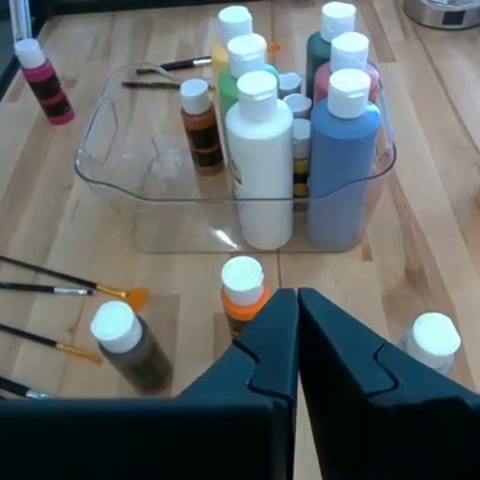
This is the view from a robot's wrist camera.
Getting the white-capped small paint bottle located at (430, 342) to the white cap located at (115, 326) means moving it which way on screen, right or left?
left
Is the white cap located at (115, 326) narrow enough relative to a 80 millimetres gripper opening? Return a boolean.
True
